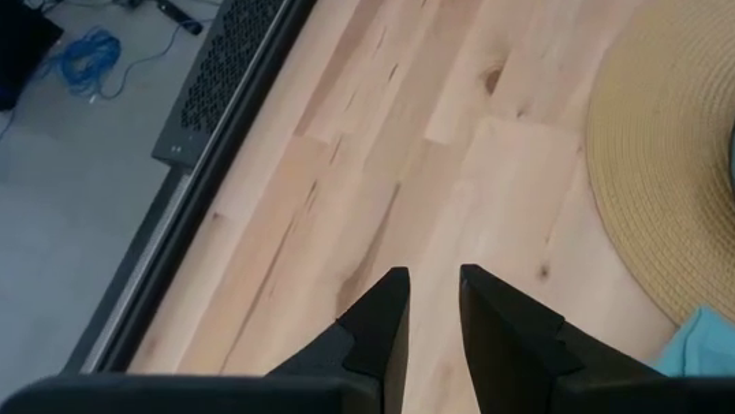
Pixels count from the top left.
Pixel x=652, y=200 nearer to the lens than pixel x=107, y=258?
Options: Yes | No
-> Yes
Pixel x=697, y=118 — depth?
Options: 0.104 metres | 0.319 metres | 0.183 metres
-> 0.319 metres
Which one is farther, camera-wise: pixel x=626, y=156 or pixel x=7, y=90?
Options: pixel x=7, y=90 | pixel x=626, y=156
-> pixel x=7, y=90
